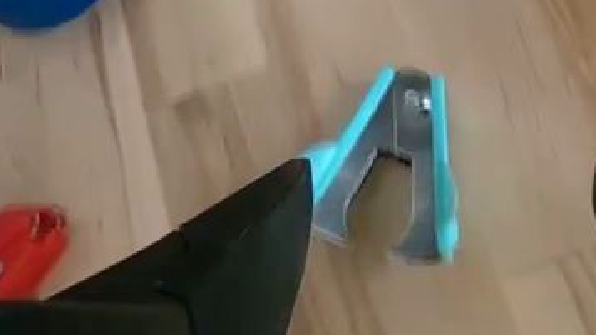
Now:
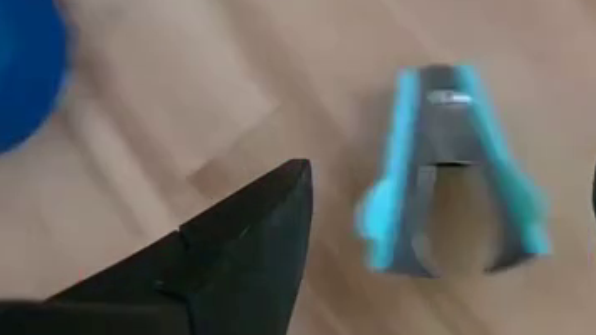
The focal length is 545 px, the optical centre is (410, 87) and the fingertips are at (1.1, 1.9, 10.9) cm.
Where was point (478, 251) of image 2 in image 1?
[389, 231]
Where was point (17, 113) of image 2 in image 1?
[57, 2]
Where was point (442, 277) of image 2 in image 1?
[351, 244]
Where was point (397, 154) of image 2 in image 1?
[352, 133]
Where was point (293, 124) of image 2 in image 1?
[278, 82]
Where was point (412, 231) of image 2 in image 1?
[340, 199]
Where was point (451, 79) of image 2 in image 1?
[421, 86]
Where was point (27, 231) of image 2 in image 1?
[27, 109]
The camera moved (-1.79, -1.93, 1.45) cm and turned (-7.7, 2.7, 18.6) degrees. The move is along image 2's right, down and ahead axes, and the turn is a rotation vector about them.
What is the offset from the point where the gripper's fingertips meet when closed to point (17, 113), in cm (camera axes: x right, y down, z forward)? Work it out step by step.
Same point in image 1: (57, 2)
Lens distortion: small
With the camera's turn undone = (57, 2) rotated by (7.7, -2.7, -18.6) degrees = (-8, 51)
Shift in y = 51 - 113 = -62 px
Pixels from centre = 51 - 87 = -36 px
Depth = (focal length * move down - pixels from centre * move ahead) / shift = (545 * (-1.93) - (-36) * 1.45) / (-62) = (-1051.85 - (-52.2)) / (-62) = -999.65 / (-62) = 16.1 cm
Right of the camera ~ -11.8 cm
Down from the camera ~ 0.8 cm
Offset = (right, down, depth) - fingertips = (-11.8, 0.8, 16.1) - (1.1, 1.9, 10.9) = (-12.9, -1.1, 5.2) cm
Between the fingers? no
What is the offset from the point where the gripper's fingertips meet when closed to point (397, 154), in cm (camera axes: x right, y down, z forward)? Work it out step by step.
Same point in image 1: (352, 133)
Lens distortion: small
With the camera's turn undone = (352, 133) rotated by (7.7, -2.7, -18.6) degrees = (333, 81)
Shift in y = 81 - 154 = -73 px
Pixels from centre = 81 - 87 = -6 px
Depth = (focal length * move down - pixels from centre * move ahead) / shift = (545 * (-1.93) - (-6) * 1.45) / (-73) = (-1051.85 - (-8.7)) / (-73) = -1043.15 / (-73) = 14.3 cm
Right of the camera = (x - centre x) * depth / focal length = (397 - 410) * 14.3 / 545 = -0.3 cm
Down from the camera = (y - centre y) * depth / focal length = (154 - 87) * 14.3 / 545 = 1.8 cm
Offset = (right, down, depth) - fingertips = (-0.3, 1.8, 14.3) - (1.1, 1.9, 10.9) = (-1.4, -0.1, 3.4) cm
Between the fingers? no
